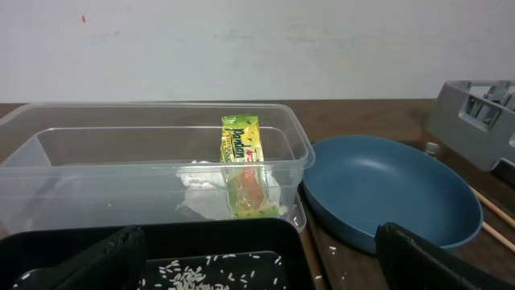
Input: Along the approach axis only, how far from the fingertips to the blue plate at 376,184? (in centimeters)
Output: 23.9cm
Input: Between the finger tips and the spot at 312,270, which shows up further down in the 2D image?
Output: The spot at 312,270
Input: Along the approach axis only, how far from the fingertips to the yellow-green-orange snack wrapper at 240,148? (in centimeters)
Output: 21.0cm
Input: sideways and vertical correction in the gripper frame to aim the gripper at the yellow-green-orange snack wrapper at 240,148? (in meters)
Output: 0.023m left; 0.070m down
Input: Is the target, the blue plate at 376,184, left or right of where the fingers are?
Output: Right
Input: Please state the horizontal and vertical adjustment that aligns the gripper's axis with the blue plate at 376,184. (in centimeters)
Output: 16.6cm right; 14.1cm down
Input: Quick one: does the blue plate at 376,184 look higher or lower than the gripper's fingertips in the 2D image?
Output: Higher
